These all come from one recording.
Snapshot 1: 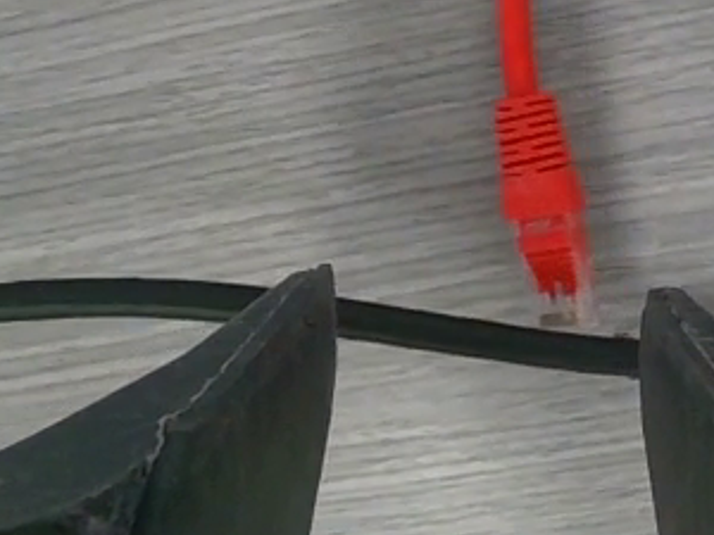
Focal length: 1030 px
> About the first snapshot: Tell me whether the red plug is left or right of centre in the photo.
right
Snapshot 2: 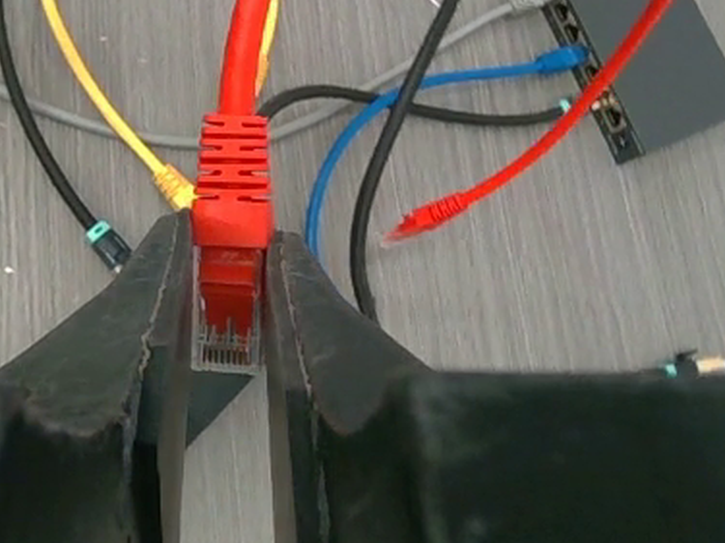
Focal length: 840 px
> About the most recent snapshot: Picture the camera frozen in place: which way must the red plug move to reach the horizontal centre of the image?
right
